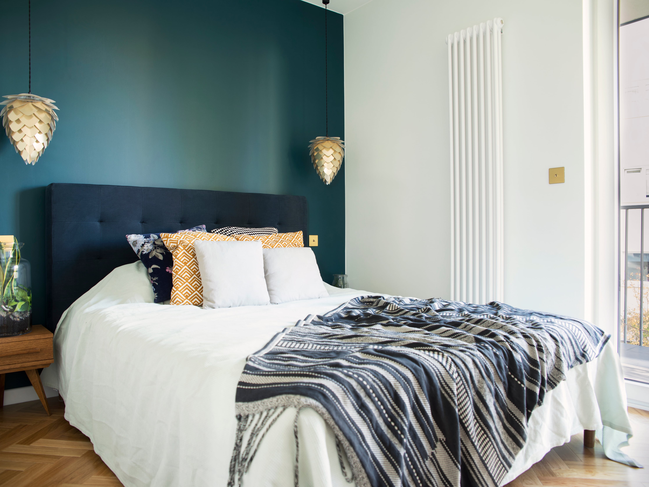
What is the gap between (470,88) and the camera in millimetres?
3051

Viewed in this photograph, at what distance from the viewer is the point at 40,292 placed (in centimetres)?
258

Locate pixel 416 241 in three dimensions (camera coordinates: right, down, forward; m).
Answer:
(0.71, -0.02, 3.53)

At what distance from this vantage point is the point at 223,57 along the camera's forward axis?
3.33 m

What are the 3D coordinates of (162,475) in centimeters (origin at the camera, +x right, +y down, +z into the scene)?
(-48, 69, 133)

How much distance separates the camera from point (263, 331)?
1.72 metres

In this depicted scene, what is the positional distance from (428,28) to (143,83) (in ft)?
6.89

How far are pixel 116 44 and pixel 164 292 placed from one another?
5.43 feet

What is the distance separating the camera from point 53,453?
1.91m

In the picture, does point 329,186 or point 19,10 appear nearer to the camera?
point 19,10

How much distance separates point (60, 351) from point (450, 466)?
2.06 meters

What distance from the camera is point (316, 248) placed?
3.90 metres

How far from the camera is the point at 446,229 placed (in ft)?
10.9

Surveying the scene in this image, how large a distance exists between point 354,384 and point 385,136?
2.94m

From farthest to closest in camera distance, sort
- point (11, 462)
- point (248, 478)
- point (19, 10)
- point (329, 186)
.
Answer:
1. point (329, 186)
2. point (19, 10)
3. point (11, 462)
4. point (248, 478)

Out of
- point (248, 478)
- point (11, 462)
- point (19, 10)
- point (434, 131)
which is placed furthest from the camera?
point (434, 131)

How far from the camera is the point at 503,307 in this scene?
2159 millimetres

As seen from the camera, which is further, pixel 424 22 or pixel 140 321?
pixel 424 22

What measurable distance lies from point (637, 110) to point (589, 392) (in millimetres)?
1731

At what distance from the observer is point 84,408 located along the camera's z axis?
196cm

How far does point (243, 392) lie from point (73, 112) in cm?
234

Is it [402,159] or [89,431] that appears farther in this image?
[402,159]

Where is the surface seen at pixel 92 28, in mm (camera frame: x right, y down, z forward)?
(-1436, -1331, 2747)
